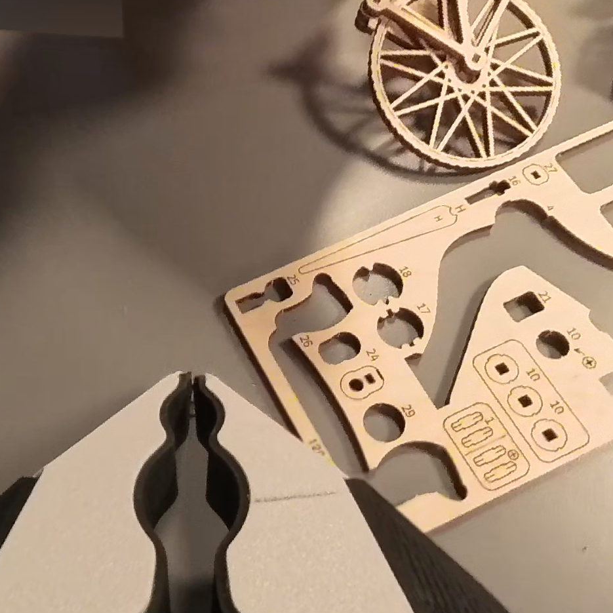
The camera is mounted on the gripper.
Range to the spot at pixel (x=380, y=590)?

approximately 72 millimeters

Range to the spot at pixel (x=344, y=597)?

approximately 69 millimeters

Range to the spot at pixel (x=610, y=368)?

approximately 173 millimeters

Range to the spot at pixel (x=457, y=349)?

approximately 175 millimeters

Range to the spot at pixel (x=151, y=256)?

approximately 176 millimeters

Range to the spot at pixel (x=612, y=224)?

approximately 205 millimeters

